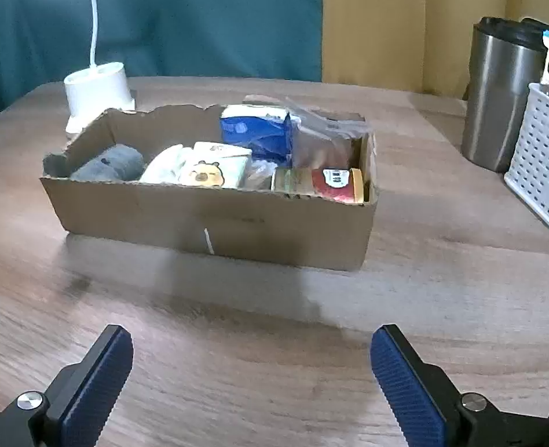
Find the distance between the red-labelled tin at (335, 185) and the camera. 23.6 cm
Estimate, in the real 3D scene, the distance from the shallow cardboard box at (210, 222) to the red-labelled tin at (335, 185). 8.8 cm
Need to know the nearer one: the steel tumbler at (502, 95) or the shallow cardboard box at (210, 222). The shallow cardboard box
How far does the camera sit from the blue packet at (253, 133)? 29.0 cm
